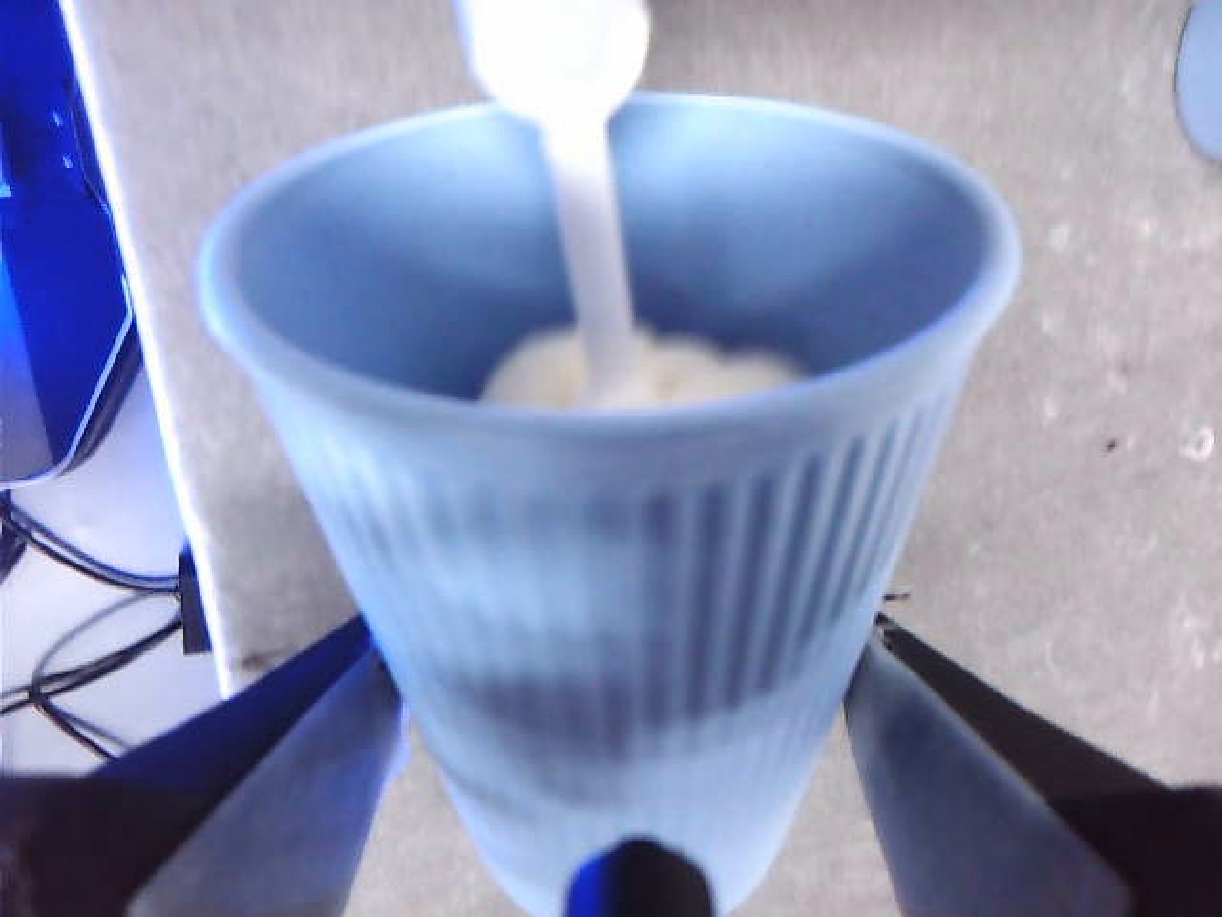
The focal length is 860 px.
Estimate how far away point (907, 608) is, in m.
0.250
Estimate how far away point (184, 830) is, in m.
0.071
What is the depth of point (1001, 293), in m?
0.082
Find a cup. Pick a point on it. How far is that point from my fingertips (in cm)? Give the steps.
Where the fingertips would meet: pixel (625, 621), depth: about 13.4 cm
Cup: pixel (611, 518), depth: about 6.5 cm
Forward = object depth - fingertip depth = 6.5 - 13.4 = -6.9 cm
Right of the fingertips: about -0.1 cm
Down from the fingertips: about -2.1 cm
Distance = sqrt(forward^2 + right^2 + down^2) = sqrt((-6.9)^2 + (-0.1)^2 + (-2.1)^2) = 7.2 cm
